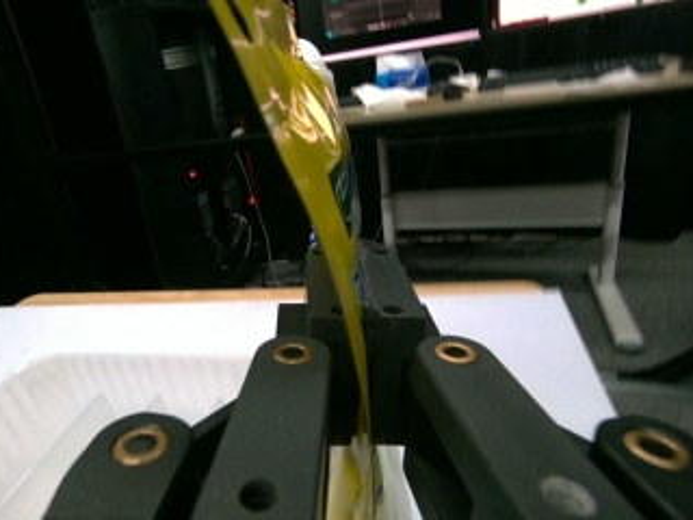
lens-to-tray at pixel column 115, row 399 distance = 0.373 m.
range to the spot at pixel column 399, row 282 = 0.092 m.
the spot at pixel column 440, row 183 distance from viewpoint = 1.965 m.
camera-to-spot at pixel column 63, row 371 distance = 0.375 m.
